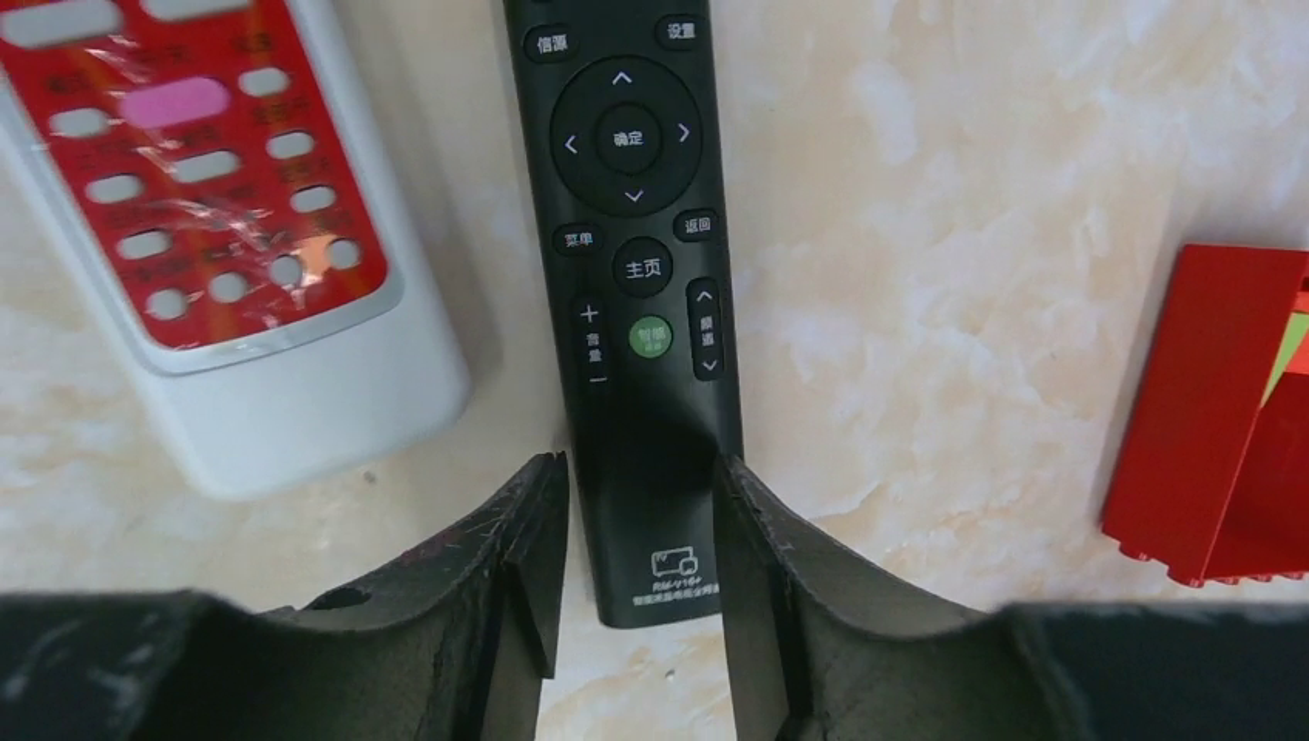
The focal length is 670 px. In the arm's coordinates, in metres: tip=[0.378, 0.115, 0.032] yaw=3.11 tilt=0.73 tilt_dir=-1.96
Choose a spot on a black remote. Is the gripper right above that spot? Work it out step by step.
Black remote: pixel (612, 54)
Going straight down, the gripper lands at: (637, 467)
Error right in the image ≈ -0.007 m
Error up in the image ≈ 0.084 m
Image right, in the arm's axes = (cos(yaw), sin(yaw)) = (cos(3.11), sin(3.11)) = (-1.000, 0.032)
Image up, in the arm's axes = (-sin(yaw), cos(yaw)) = (-0.032, -1.000)
Move = error right × image right + error up × image up = -0.007 × (-1.000, 0.032) + 0.084 × (-0.032, -1.000) = (0.004, -0.084) m
Goal = tip + move = (0.378, 0.115) + (0.004, -0.084) = (0.382, 0.031) m
Distance to move = √(0.004² + (-0.084)²) = 0.084 m
Lined up (within 0.02 m)? 0.084 ≥ 0.02, so no
